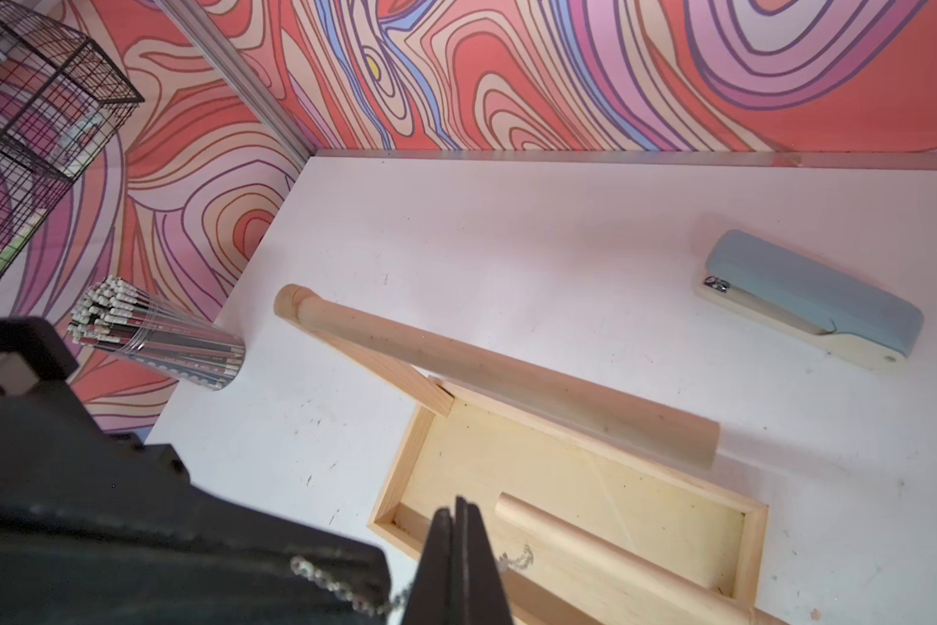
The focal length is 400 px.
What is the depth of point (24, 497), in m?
0.064
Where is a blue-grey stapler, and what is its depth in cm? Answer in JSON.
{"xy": [766, 282], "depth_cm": 33.3}
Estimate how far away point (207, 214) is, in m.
0.694
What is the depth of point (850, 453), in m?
0.309
